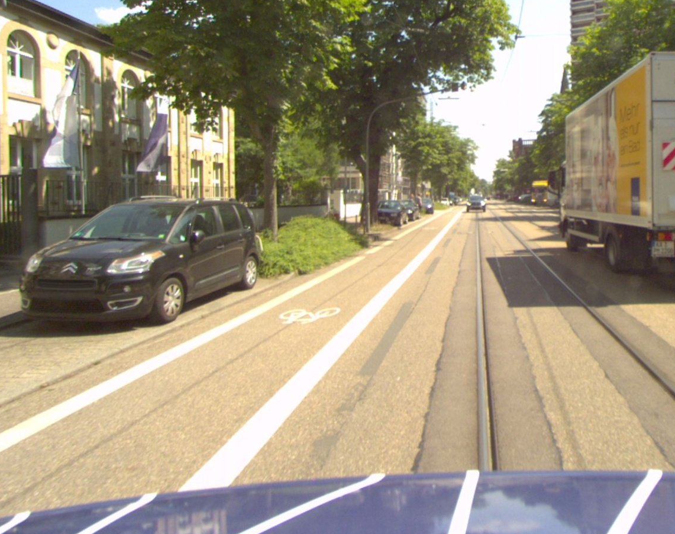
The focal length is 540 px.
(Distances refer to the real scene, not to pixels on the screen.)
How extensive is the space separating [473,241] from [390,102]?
326 inches

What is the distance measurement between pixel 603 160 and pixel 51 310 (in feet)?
28.4

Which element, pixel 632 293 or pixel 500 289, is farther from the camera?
pixel 500 289

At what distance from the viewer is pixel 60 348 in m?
7.61

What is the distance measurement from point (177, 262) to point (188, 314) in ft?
3.73

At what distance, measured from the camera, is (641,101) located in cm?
705

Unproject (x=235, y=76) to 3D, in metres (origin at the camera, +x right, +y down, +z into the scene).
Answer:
(-2.09, -4.21, 12.38)

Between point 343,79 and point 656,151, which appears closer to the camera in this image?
point 656,151

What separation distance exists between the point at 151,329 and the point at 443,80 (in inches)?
1059

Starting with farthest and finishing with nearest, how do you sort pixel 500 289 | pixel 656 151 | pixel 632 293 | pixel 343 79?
1. pixel 343 79
2. pixel 500 289
3. pixel 632 293
4. pixel 656 151

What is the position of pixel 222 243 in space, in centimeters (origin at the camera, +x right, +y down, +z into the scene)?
(-168, -42, 935)

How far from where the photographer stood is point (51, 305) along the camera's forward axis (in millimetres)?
7380

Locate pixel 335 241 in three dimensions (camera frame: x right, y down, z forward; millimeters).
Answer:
(113, -797, 16554)

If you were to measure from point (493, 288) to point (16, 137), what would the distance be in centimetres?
1746

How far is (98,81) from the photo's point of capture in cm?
2357

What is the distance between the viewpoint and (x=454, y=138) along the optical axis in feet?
235

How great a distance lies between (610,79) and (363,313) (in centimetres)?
3238

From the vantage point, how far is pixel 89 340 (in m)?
7.90

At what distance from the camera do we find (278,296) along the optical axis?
1055 cm

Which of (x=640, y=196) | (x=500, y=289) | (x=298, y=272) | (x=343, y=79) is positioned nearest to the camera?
(x=640, y=196)

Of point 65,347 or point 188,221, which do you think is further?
point 188,221

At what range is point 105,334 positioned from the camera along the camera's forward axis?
24.5 ft

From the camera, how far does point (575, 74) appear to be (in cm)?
3292
